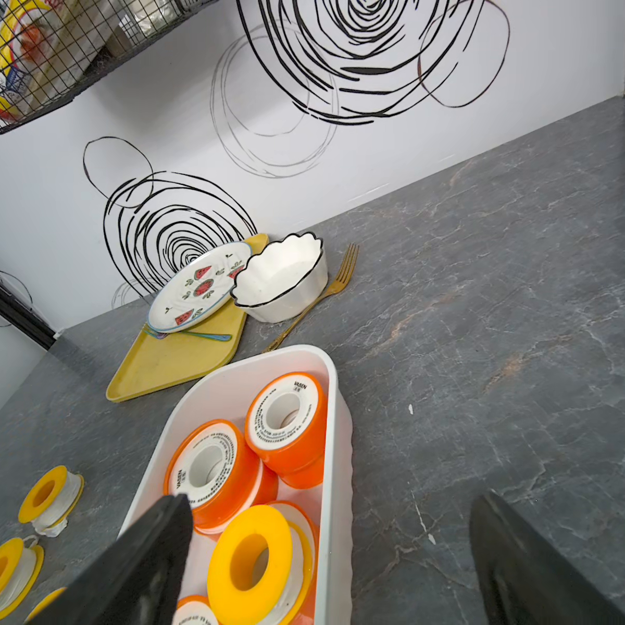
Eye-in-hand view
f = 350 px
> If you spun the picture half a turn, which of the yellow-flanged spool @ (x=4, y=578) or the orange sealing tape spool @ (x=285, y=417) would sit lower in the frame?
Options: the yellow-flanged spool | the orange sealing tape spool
the orange sealing tape spool
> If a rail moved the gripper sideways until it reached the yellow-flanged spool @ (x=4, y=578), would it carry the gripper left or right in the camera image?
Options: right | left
left
